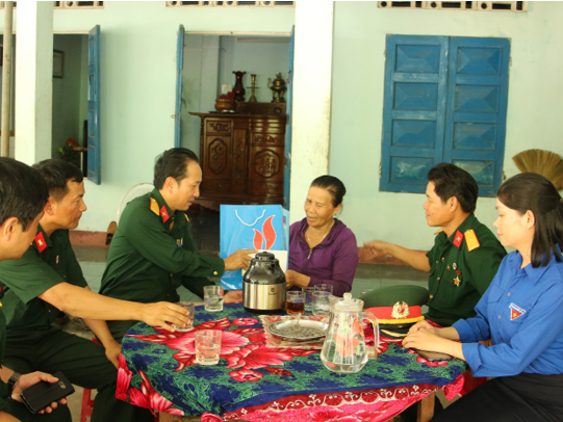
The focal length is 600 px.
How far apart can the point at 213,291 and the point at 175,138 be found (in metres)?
4.53

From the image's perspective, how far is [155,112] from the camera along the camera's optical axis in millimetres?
6697

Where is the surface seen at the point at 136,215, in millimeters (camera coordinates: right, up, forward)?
(-641, -21, 2653)

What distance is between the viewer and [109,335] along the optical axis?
2.48 metres

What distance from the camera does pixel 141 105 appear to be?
6693 millimetres

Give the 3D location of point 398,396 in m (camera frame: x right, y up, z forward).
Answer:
(0.33, -0.52, 1.69)

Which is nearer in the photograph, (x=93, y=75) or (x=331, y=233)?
(x=331, y=233)

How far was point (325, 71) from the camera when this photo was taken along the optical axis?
4.26m

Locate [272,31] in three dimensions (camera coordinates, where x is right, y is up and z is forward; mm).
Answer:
(-101, 1919, 6441)

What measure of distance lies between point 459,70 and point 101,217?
13.7 feet

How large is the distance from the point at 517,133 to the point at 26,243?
18.2 ft

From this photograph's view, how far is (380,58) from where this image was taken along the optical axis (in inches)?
243

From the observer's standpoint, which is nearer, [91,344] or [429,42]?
[91,344]

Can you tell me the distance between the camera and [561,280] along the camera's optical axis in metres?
1.88

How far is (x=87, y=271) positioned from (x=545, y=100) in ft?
15.7

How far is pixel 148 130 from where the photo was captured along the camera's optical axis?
22.1 feet

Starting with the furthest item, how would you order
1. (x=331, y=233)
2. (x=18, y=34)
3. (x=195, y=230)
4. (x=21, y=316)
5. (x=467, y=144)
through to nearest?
(x=195, y=230) → (x=467, y=144) → (x=18, y=34) → (x=331, y=233) → (x=21, y=316)

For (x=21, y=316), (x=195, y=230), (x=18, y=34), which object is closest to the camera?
(x=21, y=316)

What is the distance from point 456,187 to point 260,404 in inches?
55.1

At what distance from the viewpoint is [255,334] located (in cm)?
206

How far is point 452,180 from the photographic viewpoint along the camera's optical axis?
8.46ft

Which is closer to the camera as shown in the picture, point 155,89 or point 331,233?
point 331,233

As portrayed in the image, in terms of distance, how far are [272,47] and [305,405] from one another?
27.3ft
